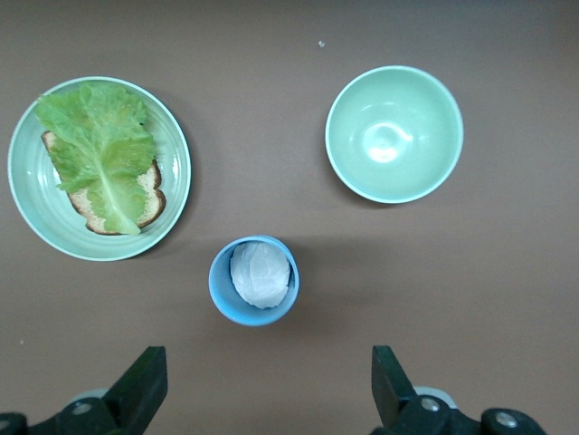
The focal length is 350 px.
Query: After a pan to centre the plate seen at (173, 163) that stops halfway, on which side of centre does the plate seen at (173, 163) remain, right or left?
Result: left
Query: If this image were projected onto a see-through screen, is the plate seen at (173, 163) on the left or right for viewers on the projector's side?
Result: left
